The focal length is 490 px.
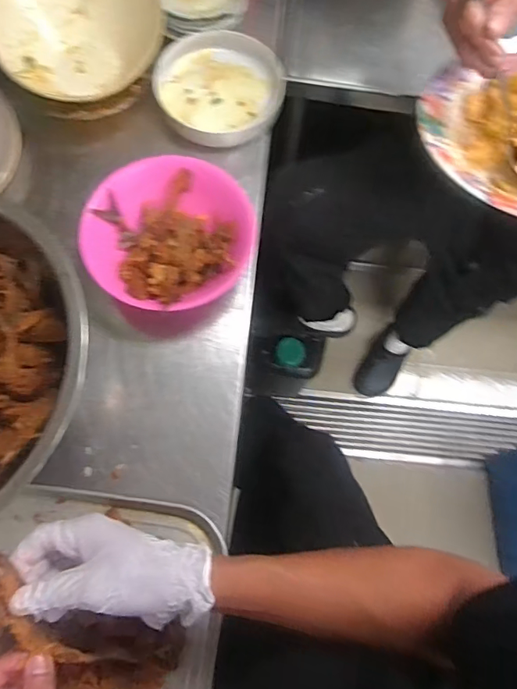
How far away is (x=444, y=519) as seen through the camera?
4.650ft

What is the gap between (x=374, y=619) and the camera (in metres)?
0.376

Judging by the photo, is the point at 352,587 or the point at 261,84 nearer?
the point at 352,587

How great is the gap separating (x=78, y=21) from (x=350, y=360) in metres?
1.043

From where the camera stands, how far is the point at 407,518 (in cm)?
144.7

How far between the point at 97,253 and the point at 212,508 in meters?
0.348

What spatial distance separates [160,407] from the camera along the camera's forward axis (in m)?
0.626

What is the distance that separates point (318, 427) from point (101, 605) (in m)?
1.141

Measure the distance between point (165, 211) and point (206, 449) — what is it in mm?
322

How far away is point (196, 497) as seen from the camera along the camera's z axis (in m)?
0.596

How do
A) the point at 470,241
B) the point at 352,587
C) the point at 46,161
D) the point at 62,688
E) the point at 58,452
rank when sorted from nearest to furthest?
the point at 352,587, the point at 62,688, the point at 58,452, the point at 46,161, the point at 470,241

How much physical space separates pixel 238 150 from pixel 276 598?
0.602m

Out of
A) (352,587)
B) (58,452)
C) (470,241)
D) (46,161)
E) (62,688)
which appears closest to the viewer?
(352,587)

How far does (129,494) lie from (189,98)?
0.587m

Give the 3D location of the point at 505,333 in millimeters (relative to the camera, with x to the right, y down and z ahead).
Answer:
(769, -34, 1519)

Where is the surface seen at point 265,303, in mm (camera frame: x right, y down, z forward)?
(14, -86, 1039)

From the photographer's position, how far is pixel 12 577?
37.1cm

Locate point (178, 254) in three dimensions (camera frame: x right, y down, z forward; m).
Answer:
(-0.103, -0.115, 0.624)

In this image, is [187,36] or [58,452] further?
[187,36]

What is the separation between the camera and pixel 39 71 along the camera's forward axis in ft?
2.325

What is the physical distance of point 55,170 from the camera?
71.8cm

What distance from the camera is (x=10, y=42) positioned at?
2.268 ft

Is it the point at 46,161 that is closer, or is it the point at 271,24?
the point at 46,161
